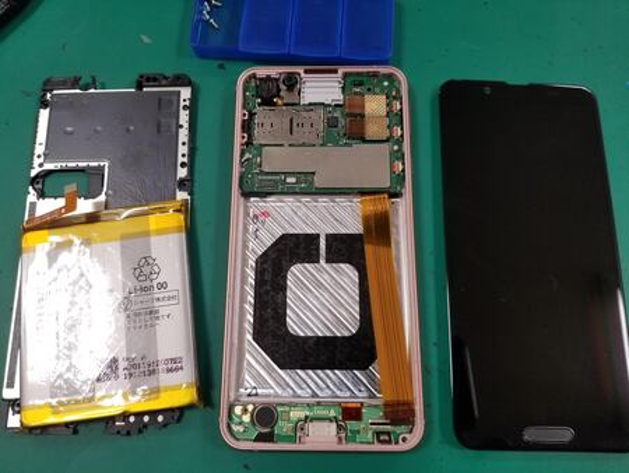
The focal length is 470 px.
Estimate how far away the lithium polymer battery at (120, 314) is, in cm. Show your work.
Opposite edges: (132, 208), (131, 414)
Physical size ~ 8.1 cm
Size in the image = sqrt((132 - 131)**2 + (414 - 208)**2) = 206 px
Depth = focal length * physical size / size in the image = 470 * 8.1 / 206 = 18.5 cm
